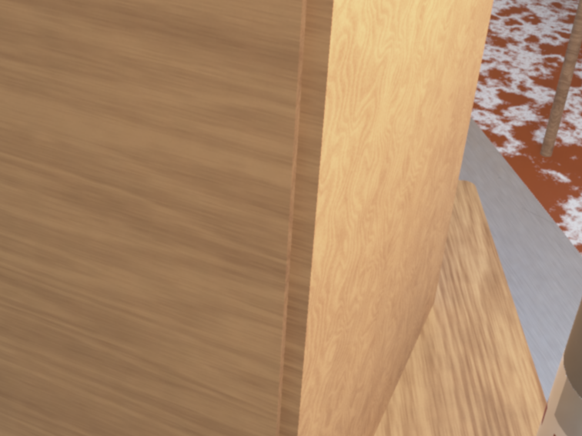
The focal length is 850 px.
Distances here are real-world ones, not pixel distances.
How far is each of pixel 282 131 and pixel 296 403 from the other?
122 millimetres

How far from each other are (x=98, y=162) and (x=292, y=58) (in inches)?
3.63

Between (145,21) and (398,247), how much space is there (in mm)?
222

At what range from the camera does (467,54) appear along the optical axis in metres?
0.48

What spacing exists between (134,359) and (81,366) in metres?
0.03

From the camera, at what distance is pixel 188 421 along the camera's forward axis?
1.196 ft

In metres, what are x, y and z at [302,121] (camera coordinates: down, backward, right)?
(-0.030, -0.265, 0.003)

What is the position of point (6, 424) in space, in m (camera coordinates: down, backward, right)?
(0.103, -0.427, -0.142)

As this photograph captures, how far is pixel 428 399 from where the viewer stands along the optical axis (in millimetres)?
580

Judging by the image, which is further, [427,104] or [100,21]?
[427,104]

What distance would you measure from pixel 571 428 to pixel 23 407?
26.0cm

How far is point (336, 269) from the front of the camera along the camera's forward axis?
329 mm

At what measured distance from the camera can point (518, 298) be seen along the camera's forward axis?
673 millimetres

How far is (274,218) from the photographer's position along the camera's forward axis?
0.28m

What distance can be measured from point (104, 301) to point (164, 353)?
0.03 m

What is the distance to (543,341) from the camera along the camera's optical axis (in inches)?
24.98

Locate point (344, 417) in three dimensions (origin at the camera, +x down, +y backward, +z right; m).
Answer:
(0.102, -0.435, 0.027)

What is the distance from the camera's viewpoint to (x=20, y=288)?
36.3cm

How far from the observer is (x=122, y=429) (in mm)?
388
